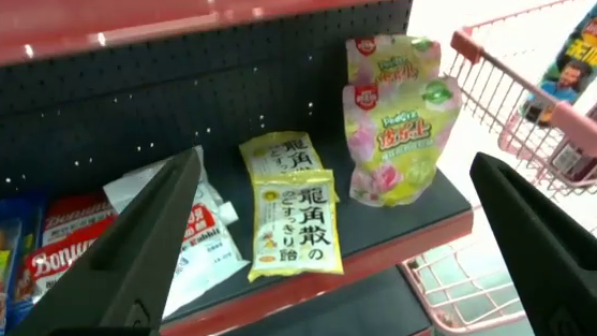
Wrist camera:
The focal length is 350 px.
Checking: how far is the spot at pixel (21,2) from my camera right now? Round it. Around 16 centimeters.
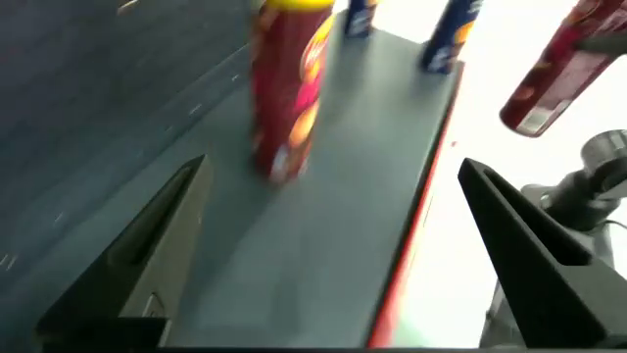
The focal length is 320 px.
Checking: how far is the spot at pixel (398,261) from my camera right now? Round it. Around 33 centimeters.
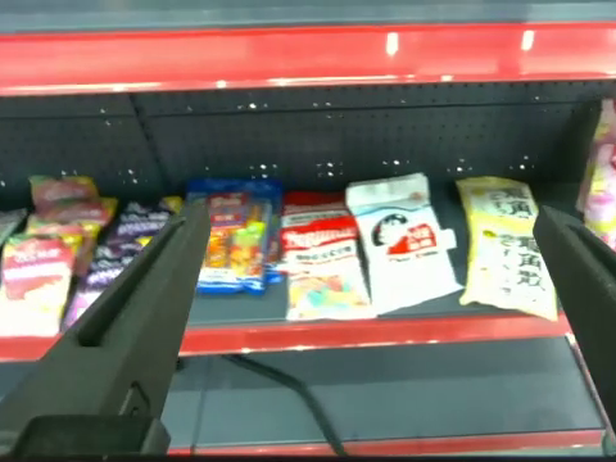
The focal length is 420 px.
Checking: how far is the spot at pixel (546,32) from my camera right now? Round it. Around 29 centimeters.
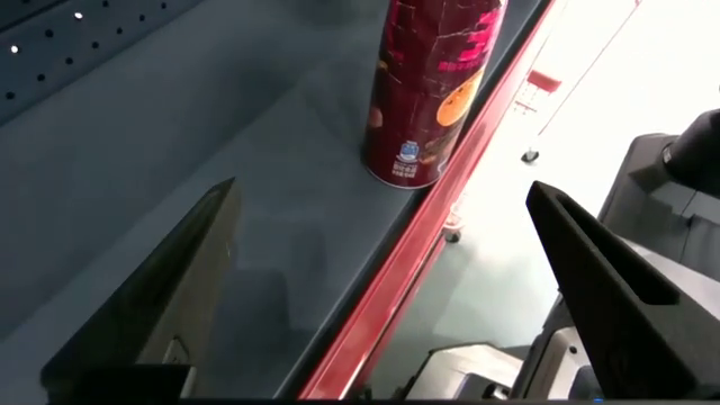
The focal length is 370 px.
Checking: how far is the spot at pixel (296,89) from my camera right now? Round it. Around 32 centimeters.
